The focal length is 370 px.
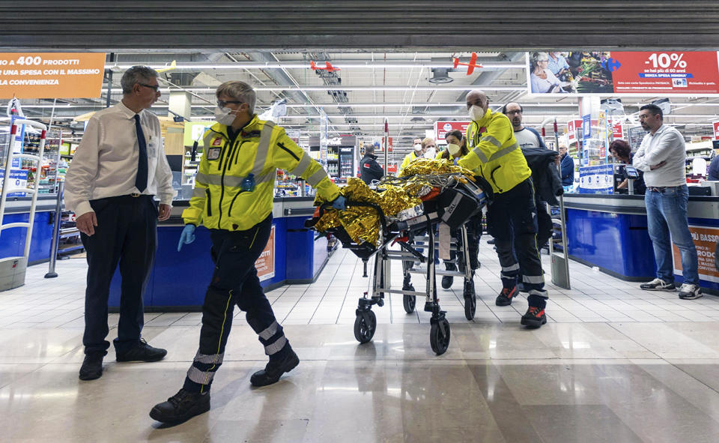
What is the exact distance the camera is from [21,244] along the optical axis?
5.30m

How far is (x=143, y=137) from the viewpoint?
2281mm

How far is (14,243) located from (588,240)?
26.5 feet

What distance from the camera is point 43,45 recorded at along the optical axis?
207 cm

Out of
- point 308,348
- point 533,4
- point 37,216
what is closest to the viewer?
point 533,4

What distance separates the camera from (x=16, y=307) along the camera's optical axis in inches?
138

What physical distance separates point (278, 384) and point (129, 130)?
1741 mm

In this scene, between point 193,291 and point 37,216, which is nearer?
point 193,291

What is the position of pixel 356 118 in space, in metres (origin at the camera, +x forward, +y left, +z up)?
(19.81, 0.18, 5.51)

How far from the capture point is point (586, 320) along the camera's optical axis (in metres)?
2.96

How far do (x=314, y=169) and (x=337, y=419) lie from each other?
46.6 inches

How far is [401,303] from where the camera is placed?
11.7 feet

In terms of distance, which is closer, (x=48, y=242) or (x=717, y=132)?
(x=48, y=242)

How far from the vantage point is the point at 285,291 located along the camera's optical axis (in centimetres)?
411

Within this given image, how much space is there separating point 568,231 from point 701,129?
81.2ft

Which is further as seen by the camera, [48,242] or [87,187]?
[48,242]

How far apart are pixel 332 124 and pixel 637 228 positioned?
18.1m

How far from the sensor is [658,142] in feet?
12.3

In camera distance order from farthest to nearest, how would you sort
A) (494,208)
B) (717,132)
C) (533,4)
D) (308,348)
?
1. (717,132)
2. (494,208)
3. (308,348)
4. (533,4)

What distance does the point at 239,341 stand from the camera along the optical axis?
2584mm

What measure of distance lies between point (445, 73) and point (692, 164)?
22.7ft

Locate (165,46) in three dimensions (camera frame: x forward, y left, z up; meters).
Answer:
(2.09, 1.10, 0.99)

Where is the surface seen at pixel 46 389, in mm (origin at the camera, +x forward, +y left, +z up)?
(1922, 1633, -874)
